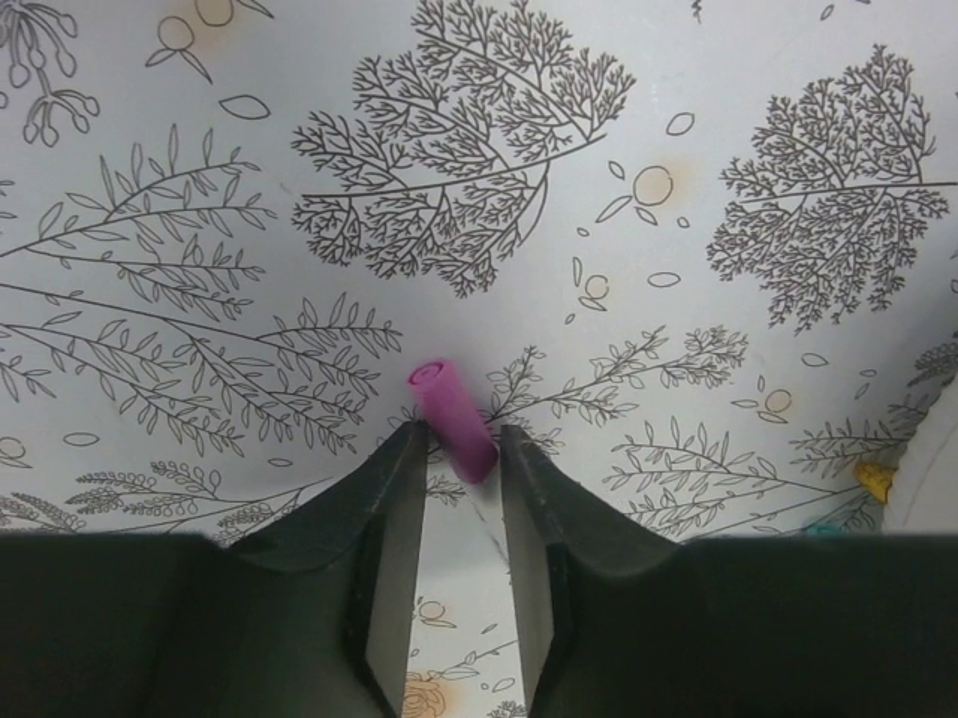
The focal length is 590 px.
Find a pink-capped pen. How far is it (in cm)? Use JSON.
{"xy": [452, 412], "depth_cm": 14.5}
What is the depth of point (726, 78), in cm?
12.3
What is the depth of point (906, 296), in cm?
15.0
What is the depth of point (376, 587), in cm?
7.4
